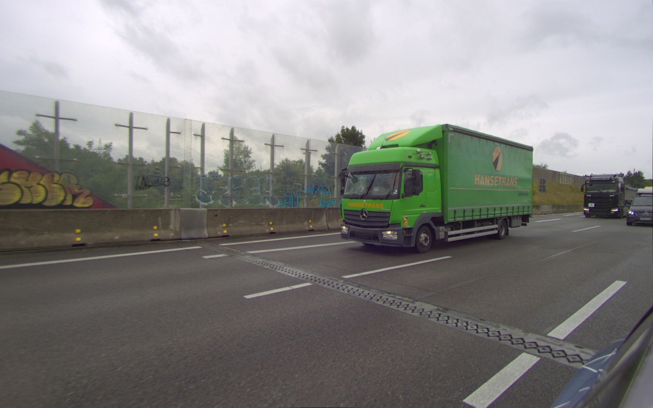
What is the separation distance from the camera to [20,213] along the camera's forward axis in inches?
348

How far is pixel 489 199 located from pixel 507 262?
416cm

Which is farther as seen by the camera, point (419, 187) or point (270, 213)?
point (270, 213)

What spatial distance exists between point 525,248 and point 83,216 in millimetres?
13297

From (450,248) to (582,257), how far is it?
323 cm

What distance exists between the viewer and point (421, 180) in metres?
8.97

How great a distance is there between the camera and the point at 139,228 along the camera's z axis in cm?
1059

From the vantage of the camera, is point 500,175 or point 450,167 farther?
point 500,175

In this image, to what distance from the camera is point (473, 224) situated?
11.9 m

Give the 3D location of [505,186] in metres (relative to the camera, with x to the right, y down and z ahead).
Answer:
(6.92, -0.48, 12.74)

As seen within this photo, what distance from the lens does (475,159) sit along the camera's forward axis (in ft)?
36.7

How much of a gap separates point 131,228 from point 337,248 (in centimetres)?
642

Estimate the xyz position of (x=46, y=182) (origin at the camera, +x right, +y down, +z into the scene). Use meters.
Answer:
(-8.13, -0.50, 9.96)

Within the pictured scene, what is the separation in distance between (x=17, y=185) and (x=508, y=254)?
45.7ft

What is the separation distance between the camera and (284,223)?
14.1 meters

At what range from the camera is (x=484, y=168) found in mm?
11584

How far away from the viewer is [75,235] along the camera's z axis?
952 centimetres

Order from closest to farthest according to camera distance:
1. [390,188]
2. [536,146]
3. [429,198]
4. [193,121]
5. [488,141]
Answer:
[429,198] < [390,188] < [488,141] < [193,121] < [536,146]

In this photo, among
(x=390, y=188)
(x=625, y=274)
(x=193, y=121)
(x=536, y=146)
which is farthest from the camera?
(x=536, y=146)

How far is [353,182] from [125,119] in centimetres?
781

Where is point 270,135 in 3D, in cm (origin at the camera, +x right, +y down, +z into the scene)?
(-226, -274, 1480)

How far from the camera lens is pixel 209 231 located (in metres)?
12.0

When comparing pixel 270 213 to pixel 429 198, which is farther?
pixel 270 213
